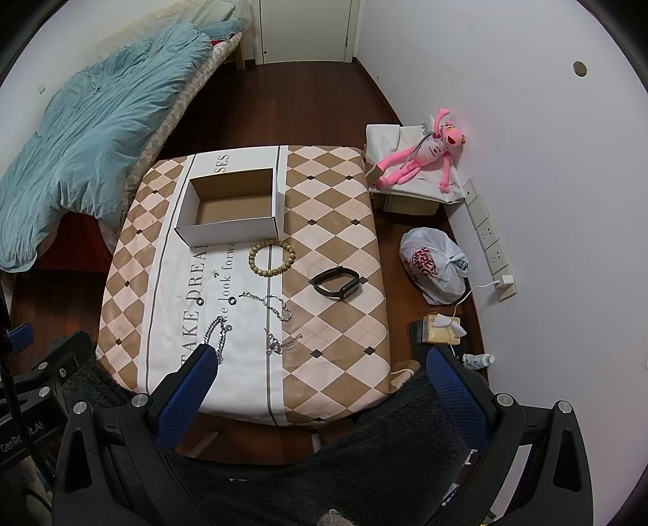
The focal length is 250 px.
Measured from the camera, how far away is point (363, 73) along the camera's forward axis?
1.604m

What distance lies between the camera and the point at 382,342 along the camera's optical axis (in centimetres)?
38.5

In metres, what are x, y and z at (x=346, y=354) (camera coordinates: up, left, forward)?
(-0.123, -0.039, 0.376)

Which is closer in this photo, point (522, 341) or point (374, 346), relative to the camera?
point (374, 346)

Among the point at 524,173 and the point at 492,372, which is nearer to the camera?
the point at 524,173

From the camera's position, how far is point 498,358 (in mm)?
648

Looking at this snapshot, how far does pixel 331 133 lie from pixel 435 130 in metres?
0.666

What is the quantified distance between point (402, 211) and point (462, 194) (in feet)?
0.825

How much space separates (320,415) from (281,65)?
101.43 inches

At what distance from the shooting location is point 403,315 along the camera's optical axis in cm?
85.7

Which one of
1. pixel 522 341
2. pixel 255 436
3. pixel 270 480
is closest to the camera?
pixel 270 480

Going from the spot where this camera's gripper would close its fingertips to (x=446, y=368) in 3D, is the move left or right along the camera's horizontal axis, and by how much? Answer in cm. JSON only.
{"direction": "right", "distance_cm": 5.0}

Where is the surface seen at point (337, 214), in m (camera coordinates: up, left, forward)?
(0.119, -0.031, 0.476)

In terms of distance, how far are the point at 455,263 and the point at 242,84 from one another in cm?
200.1

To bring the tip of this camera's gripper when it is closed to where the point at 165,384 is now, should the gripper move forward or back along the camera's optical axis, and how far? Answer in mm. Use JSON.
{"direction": "back", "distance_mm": 56}

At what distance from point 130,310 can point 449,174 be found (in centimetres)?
106.7

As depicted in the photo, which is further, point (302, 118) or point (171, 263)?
point (302, 118)

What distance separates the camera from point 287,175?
51.2cm

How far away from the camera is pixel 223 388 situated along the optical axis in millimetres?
344

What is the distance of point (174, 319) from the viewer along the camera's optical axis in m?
0.379

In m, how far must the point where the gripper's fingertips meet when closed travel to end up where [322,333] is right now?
0.264

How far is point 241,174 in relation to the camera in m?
0.432

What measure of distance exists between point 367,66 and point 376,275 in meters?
2.052

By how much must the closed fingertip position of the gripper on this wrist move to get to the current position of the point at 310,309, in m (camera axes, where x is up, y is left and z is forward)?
(-0.019, 0.020, 0.272)

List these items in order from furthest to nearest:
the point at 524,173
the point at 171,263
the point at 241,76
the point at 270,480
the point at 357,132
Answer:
the point at 241,76 → the point at 357,132 → the point at 524,173 → the point at 171,263 → the point at 270,480

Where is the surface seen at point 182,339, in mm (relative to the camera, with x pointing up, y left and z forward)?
(-109, 235, 367)

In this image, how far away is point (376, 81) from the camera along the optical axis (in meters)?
1.423
